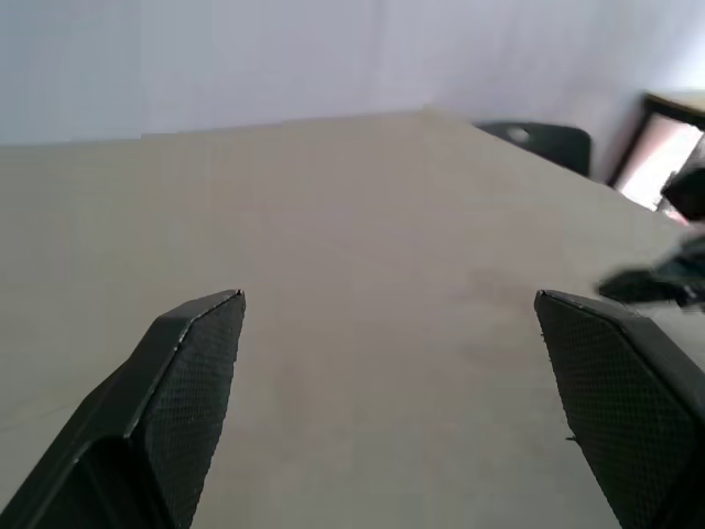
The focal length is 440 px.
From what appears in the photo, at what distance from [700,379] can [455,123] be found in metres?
0.868

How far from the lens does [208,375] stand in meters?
0.079

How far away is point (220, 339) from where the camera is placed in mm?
87

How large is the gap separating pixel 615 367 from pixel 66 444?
0.274ft

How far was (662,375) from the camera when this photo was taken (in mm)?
64

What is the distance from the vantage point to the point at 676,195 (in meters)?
0.315

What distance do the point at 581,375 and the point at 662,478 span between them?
24 mm

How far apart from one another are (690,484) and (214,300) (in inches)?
3.30

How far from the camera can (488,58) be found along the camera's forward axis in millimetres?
848

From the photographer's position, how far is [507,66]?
87.8 centimetres

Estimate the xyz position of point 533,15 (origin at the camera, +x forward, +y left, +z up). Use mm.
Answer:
(848, -358, 500)

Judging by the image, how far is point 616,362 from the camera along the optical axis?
7.2 cm

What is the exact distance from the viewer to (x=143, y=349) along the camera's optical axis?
2.73 inches

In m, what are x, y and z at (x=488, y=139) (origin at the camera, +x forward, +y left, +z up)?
(0.818, -0.257, 0.242)

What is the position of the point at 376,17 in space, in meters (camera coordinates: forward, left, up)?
(0.694, -0.037, 0.405)

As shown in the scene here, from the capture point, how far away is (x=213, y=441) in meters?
0.081

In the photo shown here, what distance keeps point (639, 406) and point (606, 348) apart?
0.011 m
